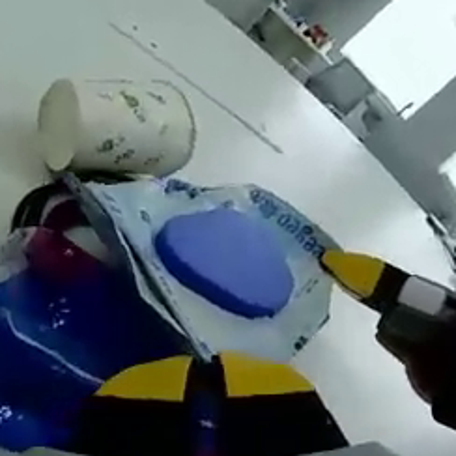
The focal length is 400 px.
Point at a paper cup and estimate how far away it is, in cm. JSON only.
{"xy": [96, 124], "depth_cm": 20.6}
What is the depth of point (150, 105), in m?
0.232
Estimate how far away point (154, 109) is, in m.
0.234
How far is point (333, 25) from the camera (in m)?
4.794
